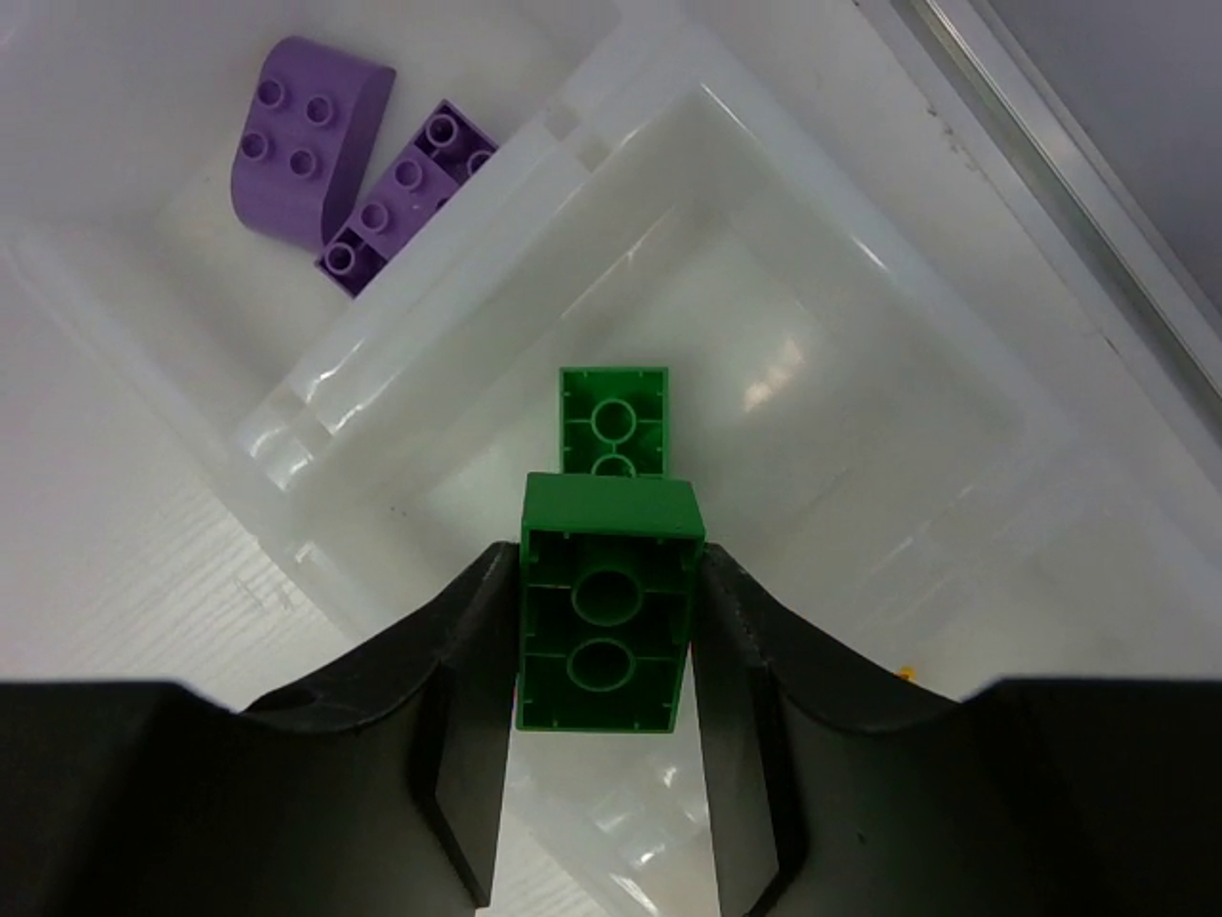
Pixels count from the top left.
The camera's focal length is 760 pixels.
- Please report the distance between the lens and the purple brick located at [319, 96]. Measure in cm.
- 22 centimetres
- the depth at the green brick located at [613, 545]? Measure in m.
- 0.14 metres
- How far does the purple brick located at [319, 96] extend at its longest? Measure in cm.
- 6 centimetres
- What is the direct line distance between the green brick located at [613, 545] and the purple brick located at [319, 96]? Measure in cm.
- 17 centimetres
